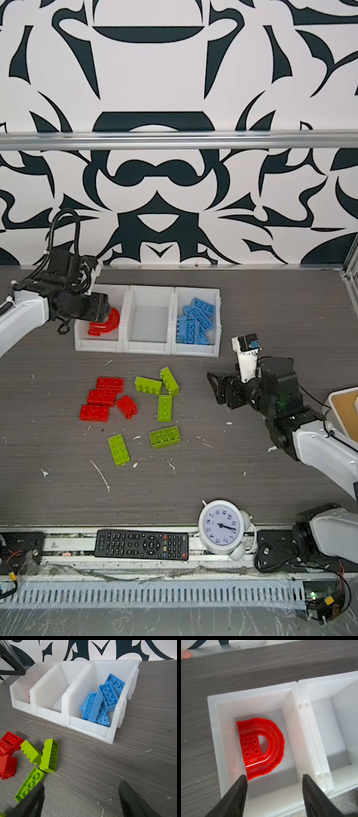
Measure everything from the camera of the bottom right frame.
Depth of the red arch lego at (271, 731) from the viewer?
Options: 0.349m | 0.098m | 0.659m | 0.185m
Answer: 0.185m
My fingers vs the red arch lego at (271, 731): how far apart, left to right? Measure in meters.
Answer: 0.003m left
